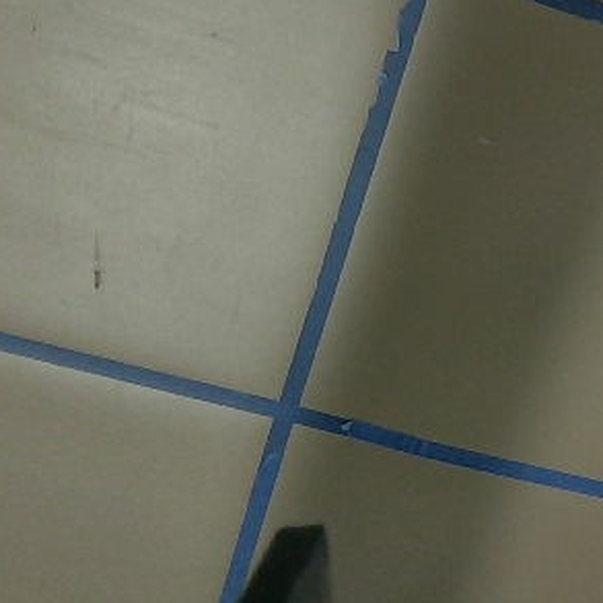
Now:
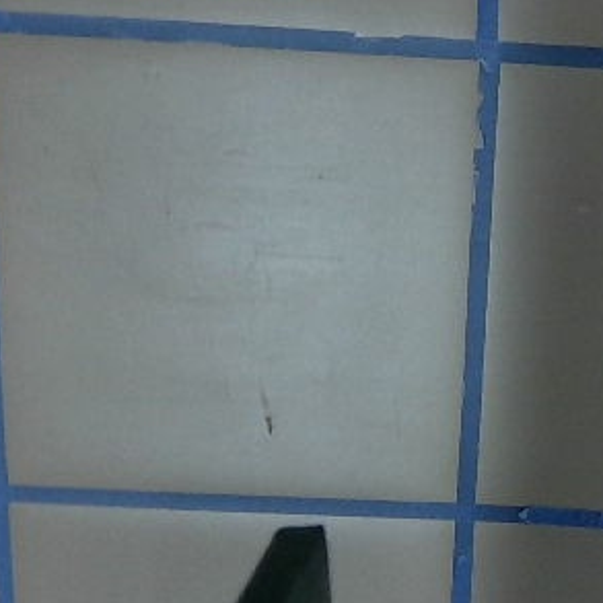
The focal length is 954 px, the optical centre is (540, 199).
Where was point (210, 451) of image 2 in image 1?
[27, 293]
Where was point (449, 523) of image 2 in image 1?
[266, 419]
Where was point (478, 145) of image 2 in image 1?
[392, 47]
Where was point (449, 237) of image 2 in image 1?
[338, 134]
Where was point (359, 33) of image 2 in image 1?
out of view
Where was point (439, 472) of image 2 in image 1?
[268, 366]
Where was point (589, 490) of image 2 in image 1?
[417, 418]
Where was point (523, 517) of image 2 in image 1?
[345, 429]
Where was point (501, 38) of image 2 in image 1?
out of view
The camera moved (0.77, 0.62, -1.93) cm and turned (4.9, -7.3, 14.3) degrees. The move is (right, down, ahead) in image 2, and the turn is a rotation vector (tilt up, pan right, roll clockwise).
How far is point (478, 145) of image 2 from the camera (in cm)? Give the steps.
Match in image 1: (392, 47)
Lens distortion: small
Corrected for the turn = (392, 47) rotated by (-4.9, 7.3, -14.3) degrees = (492, 156)
Shift in x = 492 - 478 = 14 px
Pixels from centre = 492 - 540 = -48 px
Depth = (focal length * move right - pixels from centre * move ahead) / shift = (954 * 0.77 - (-48) * (-1.93)) / 14 = (734.58 - 92.64) / 14 = 641.94 / 14 = 45.9 cm
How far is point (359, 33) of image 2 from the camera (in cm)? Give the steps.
Match in image 1: out of view, so can't triangulate
Estimated depth ~ 45.0 cm
